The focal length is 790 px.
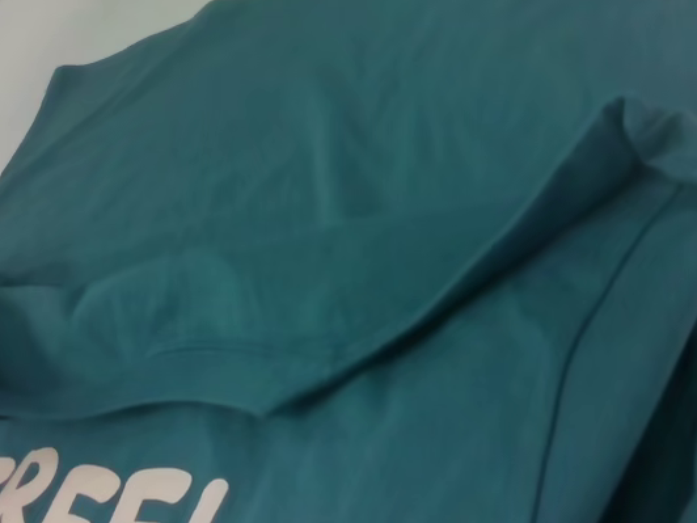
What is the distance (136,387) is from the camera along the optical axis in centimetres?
36.5

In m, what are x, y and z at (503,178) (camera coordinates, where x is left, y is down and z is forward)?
(-0.064, -0.034, 0.327)

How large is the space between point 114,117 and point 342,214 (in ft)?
0.980

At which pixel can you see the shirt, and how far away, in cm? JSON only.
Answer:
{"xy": [341, 206], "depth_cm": 37.0}

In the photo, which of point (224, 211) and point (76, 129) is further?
point (76, 129)

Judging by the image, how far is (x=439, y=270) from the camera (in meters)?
0.304

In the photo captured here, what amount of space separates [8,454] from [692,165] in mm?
329

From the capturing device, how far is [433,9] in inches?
17.38

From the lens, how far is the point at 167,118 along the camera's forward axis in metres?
0.542

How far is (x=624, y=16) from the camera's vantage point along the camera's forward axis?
1.153 feet

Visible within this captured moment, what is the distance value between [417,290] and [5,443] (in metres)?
0.230

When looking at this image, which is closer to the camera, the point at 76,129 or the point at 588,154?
the point at 588,154

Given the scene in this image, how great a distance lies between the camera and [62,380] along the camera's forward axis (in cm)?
40.3

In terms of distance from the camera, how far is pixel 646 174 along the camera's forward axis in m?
0.289

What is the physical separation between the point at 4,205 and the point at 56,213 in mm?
89

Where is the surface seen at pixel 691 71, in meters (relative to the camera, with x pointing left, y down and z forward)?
(-0.132, -0.073, 0.311)

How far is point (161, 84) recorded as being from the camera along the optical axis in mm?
585

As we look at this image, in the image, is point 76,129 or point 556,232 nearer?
point 556,232
